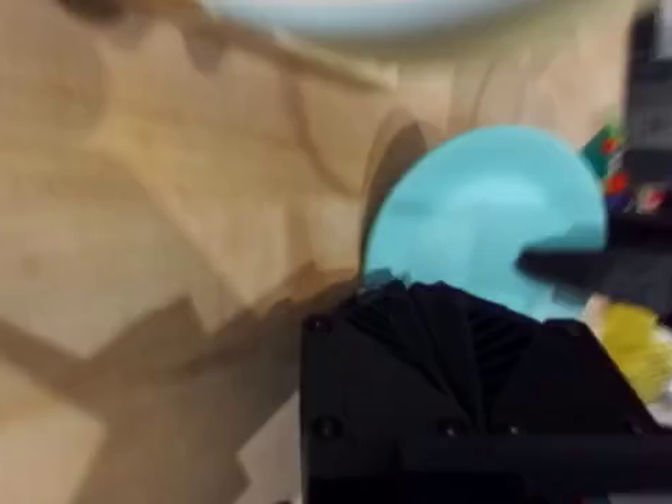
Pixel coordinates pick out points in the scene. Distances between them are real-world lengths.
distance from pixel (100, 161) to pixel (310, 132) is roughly 3.0 inches
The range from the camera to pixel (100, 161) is 4.2 inches.
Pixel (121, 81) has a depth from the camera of 4.3 inches.
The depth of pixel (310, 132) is 6.6 inches.
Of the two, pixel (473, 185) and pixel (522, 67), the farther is pixel (522, 67).
